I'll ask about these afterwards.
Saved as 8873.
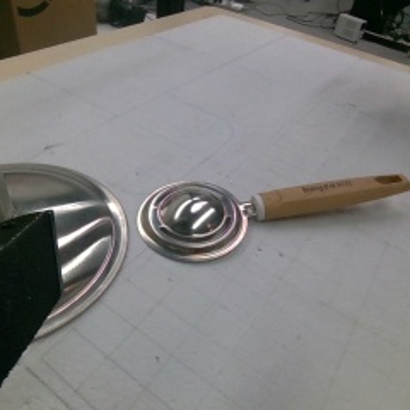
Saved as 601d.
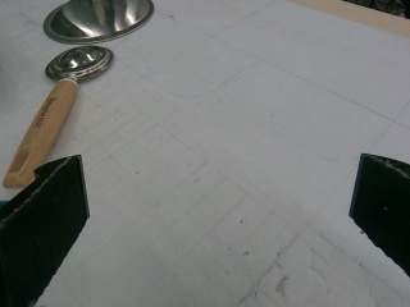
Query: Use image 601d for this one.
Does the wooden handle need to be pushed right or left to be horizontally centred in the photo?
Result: right
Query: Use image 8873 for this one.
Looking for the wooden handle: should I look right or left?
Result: right
